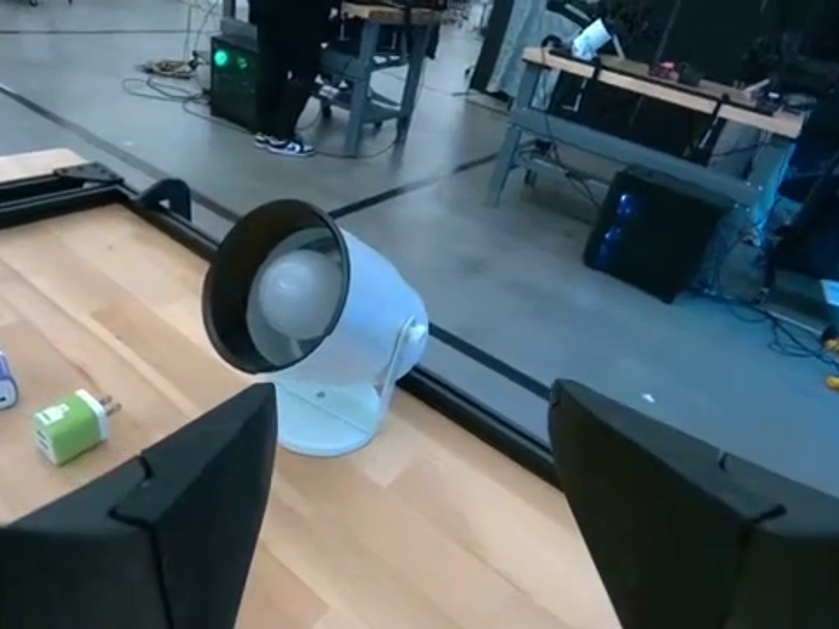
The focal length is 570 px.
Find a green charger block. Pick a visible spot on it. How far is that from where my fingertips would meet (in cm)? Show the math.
Where the fingertips would meet: at (421, 407), depth ≈ 10.9 cm
Green charger block: at (72, 421), depth ≈ 37.7 cm
Forward = object depth - fingertip depth = 37.7 - 10.9 = 26.8 cm
Right of the fingertips ≈ -20.6 cm
Down from the fingertips ≈ 5.6 cm
Total distance = √(forward² + right² + down²) = √(26.8² + (-20.6)² + 5.6²) = 34.3 cm
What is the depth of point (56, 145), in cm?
290.1
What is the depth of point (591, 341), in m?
2.261
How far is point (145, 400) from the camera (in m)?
0.445
